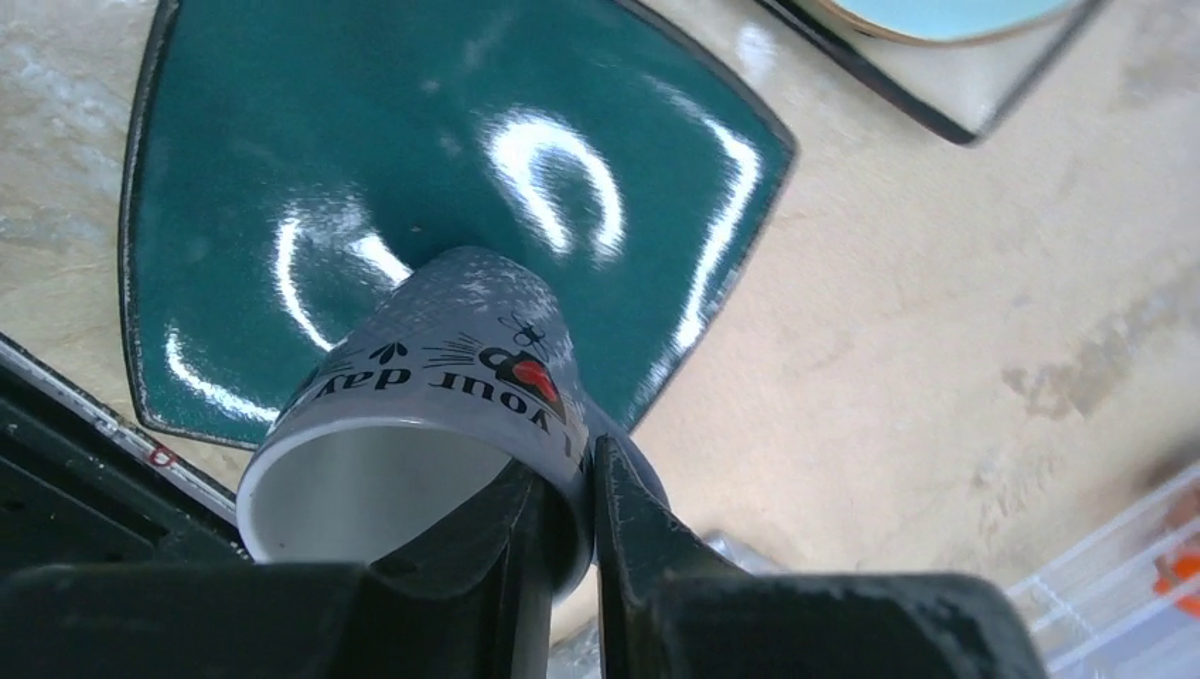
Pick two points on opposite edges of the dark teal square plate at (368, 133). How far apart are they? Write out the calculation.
Physical span ≈ 19.1 cm
Edges: (122, 223), (760, 223)
Span in the image = 760 − 122 = 638 px
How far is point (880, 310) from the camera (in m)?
0.292
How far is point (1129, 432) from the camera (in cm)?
44.1
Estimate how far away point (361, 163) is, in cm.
17.0
